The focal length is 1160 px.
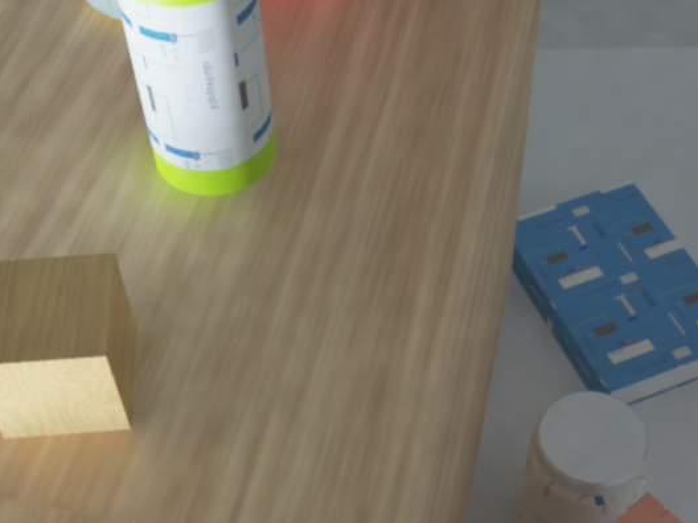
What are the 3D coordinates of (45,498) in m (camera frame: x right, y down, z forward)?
(-0.104, 0.082, 0.402)

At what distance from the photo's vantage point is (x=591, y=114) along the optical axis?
1.109 m

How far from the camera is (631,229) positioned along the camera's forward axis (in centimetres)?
97.2

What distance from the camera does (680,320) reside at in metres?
0.910

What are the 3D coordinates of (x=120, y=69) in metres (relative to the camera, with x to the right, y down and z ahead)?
(-0.106, -0.089, 0.545)

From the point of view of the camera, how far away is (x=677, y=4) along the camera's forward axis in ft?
7.470

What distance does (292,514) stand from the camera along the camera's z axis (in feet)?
1.294

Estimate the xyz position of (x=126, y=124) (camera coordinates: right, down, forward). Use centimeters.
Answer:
(-9.9, -6.1, 52.1)

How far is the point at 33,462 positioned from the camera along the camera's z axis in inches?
16.19

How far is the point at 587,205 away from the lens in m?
0.991

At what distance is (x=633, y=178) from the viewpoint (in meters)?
1.053

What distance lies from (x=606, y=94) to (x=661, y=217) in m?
0.164

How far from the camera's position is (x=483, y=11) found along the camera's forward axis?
1.847 ft
